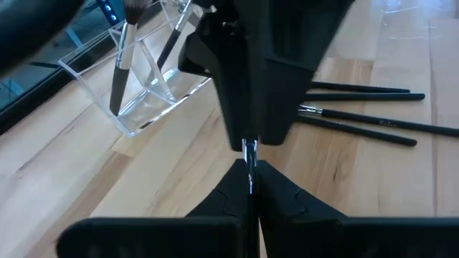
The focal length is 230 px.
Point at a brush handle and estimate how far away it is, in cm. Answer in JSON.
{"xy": [328, 125], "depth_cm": 18.4}
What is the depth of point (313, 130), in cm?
18.8
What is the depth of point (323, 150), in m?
0.17
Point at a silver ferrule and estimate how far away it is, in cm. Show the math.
Location: (130, 29)
Endpoints: (122, 69), (129, 24)
Size in pixels = sqrt((129 - 122)**2 + (69 - 24)**2) = 46 px
Physical size ~ 3.9 cm
Depth = focal length * physical size / size in pixels = 230 * 3.9 / 46 = 19.5 cm
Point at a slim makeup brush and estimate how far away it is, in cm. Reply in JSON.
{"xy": [120, 74], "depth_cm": 20.8}
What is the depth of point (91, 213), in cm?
18.5
